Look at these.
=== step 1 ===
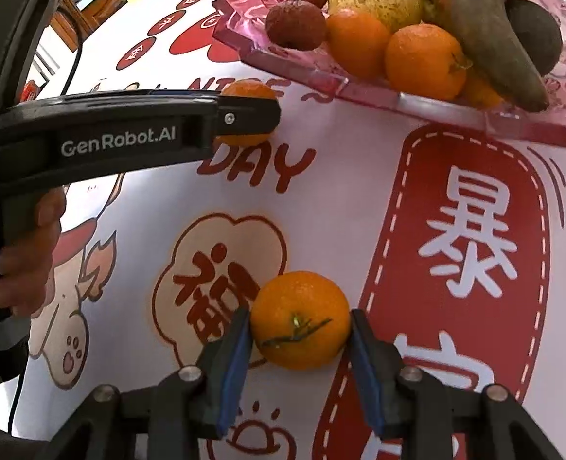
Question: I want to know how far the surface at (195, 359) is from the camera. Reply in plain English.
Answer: 13.6 cm, roughly.

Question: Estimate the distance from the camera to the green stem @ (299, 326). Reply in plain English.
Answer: The green stem @ (299, 326) sits about 10.2 cm away.

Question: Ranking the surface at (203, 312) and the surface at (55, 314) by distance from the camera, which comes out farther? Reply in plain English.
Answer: That's the surface at (55, 314).

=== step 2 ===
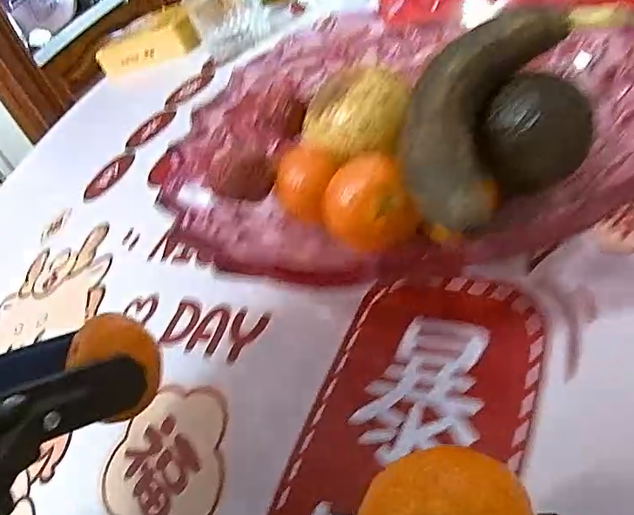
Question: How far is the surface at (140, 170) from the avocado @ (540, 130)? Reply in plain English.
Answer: About 35.8 cm apart.

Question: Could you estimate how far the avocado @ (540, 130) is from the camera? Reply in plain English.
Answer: About 21.5 cm from the camera.

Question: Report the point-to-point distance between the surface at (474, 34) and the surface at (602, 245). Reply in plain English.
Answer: 12.1 cm or so.

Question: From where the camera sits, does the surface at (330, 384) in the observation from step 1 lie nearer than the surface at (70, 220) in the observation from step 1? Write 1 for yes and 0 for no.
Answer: 1

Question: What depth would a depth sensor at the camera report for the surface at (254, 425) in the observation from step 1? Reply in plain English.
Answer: Depth: 11.7 cm.

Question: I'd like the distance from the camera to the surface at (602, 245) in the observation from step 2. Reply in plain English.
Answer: About 23.3 cm from the camera.

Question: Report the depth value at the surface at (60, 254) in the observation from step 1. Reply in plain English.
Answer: Depth: 19.2 cm.

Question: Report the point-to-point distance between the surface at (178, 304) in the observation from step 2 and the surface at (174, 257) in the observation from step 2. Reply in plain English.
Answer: Approximately 4.6 cm.

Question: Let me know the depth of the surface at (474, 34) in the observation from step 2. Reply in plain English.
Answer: I'd estimate 23.1 cm.

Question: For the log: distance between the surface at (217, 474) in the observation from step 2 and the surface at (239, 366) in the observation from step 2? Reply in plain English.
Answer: Looks like 5.7 cm.

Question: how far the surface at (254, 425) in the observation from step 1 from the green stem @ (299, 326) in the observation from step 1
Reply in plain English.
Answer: roughly 6.3 cm

